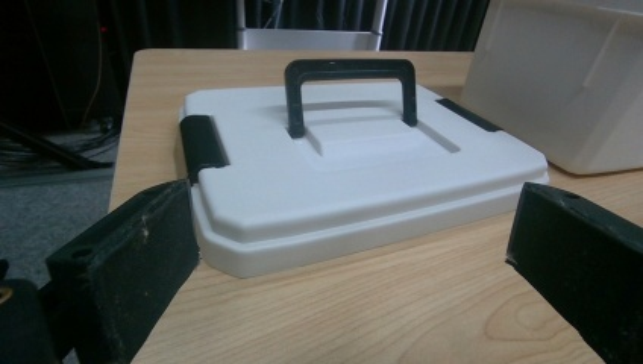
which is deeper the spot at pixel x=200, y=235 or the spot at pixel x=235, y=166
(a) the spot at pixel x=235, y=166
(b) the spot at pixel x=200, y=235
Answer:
(a) the spot at pixel x=235, y=166
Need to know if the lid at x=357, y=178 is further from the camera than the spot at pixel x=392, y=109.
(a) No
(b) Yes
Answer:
(a) No
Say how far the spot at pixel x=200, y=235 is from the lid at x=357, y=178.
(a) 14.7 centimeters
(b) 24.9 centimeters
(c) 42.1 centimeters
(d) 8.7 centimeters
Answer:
(d) 8.7 centimeters
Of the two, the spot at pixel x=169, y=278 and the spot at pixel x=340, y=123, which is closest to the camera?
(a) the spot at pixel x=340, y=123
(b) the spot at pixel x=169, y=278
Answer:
(b) the spot at pixel x=169, y=278
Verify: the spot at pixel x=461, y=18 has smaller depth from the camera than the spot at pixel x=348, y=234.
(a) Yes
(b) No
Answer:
(b) No
